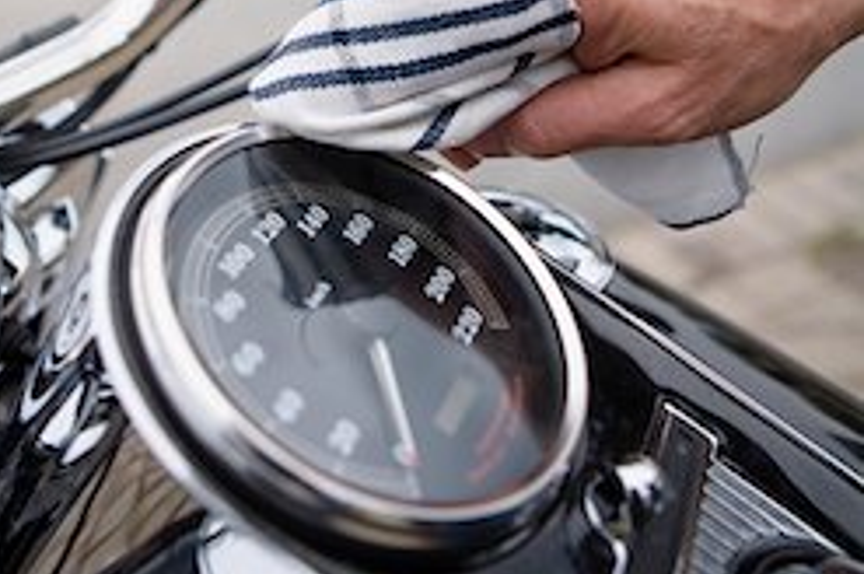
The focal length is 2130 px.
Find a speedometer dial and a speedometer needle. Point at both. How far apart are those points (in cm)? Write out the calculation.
Speedometer dial: pixel (344, 344), depth ≈ 63.8 cm
Speedometer needle: pixel (393, 400), depth ≈ 62.8 cm
Difference in the image plane ≈ 2.1 cm
Depth difference = 63.8 - 62.8 = 1.0 cm
Straight-line distance = √(difference in the image plane² + depth difference²) = √(2.1² + 1.0²) = 2.3 cm
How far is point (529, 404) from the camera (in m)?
0.640
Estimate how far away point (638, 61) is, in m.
0.710
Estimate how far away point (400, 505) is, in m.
0.593
